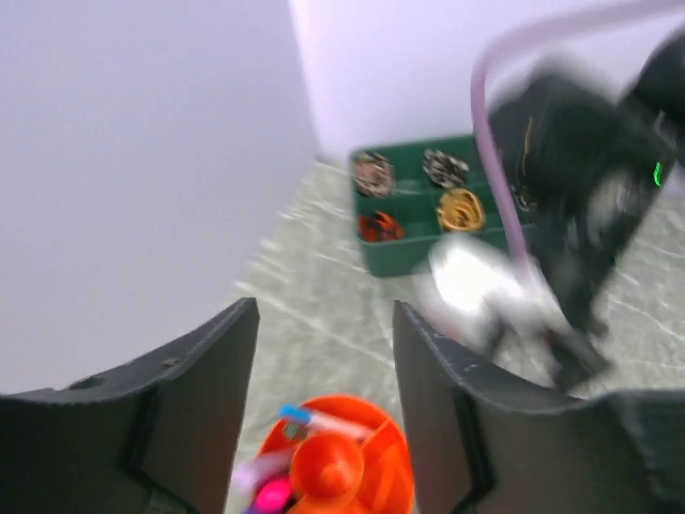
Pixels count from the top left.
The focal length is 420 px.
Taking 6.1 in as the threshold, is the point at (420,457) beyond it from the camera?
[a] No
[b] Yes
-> [a] No
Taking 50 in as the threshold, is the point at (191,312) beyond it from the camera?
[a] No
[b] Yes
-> [a] No
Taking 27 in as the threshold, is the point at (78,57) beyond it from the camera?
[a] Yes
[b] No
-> [b] No
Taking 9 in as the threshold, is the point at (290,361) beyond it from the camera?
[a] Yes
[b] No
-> [a] Yes
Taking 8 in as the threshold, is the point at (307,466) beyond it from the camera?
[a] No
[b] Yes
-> [b] Yes
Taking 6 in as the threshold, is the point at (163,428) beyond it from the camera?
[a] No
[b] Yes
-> [a] No
